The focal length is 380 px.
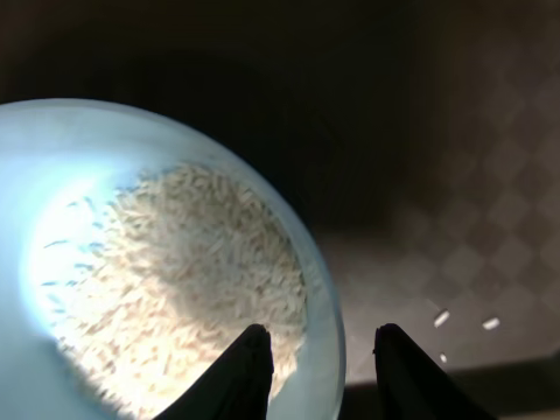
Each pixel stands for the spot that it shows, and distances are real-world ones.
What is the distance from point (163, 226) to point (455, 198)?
0.098 metres

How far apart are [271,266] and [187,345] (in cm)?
4.2

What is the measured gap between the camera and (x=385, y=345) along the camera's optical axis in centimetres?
8.2

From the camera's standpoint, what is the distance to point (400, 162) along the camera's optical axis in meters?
0.124

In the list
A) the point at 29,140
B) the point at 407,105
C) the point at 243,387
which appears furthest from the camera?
the point at 407,105

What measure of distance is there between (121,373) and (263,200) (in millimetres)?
80

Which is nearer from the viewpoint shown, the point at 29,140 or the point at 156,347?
the point at 29,140

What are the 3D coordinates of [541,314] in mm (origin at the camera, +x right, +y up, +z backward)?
(96, -38, -128)

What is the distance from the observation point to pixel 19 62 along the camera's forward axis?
13.0 centimetres

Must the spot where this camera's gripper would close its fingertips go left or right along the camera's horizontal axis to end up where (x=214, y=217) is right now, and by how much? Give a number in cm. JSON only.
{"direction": "left", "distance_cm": 3.0}

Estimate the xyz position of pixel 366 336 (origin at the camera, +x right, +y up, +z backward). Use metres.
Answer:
(0.032, -0.046, -0.136)

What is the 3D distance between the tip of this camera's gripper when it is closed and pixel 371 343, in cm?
5.1

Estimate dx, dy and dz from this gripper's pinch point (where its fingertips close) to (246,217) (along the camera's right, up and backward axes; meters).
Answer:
(-0.019, 0.031, -0.027)

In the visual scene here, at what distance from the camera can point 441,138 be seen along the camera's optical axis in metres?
0.121

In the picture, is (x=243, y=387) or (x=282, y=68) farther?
(x=282, y=68)

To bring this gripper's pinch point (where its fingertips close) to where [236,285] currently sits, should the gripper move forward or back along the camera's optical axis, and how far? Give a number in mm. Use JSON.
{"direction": "forward", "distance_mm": 31}

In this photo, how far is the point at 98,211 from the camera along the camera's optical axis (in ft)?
0.419

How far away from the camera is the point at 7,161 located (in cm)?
10.5

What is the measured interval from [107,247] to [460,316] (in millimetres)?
124

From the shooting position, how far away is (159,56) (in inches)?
4.94

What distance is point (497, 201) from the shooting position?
0.123m

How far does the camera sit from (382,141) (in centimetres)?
12.3

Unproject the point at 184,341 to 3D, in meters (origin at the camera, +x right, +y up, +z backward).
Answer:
(-0.032, -0.045, -0.133)

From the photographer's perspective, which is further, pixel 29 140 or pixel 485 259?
pixel 485 259

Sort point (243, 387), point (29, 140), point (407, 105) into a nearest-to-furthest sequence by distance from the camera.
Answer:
point (243, 387) → point (29, 140) → point (407, 105)

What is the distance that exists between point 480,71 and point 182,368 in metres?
0.141

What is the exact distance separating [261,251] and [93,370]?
0.073 meters
